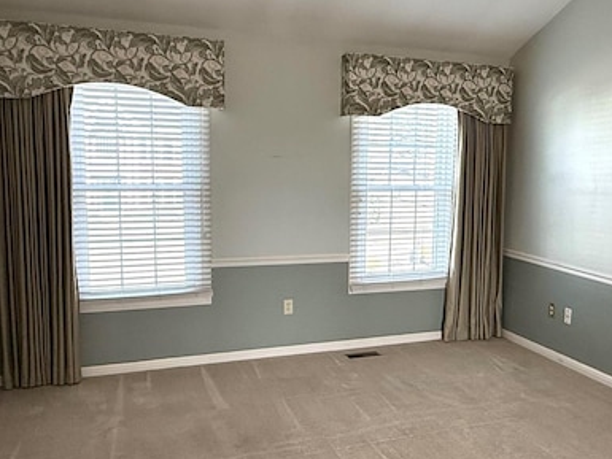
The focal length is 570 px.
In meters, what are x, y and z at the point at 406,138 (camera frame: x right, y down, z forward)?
(0.79, -0.70, 4.39)

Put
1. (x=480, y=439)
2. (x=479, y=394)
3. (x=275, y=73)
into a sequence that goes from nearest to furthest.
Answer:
(x=480, y=439), (x=479, y=394), (x=275, y=73)

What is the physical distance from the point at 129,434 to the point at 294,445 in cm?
88

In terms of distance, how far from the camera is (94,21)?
3.80m

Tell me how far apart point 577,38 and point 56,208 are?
142 inches

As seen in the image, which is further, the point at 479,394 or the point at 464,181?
the point at 464,181

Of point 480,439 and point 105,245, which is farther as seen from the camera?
point 105,245

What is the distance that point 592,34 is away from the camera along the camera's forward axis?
144 inches

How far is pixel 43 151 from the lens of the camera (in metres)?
3.69

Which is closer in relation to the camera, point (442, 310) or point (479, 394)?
point (479, 394)

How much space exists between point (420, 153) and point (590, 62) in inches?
54.0

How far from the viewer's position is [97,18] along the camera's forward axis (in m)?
3.78

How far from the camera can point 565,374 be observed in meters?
3.78

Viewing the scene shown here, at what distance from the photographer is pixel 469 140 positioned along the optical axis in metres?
4.42

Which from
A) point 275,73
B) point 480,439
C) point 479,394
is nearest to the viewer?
point 480,439

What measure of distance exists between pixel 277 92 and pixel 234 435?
2320 millimetres

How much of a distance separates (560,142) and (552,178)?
28cm

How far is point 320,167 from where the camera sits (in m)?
4.24

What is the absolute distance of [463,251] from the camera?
450 centimetres

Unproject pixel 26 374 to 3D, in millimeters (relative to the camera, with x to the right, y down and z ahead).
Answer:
(-1715, 900, 3778)

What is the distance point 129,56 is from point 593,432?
138 inches

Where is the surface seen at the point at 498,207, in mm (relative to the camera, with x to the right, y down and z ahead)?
(1594, -185, 4568)

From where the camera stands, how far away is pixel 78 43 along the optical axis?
364 centimetres
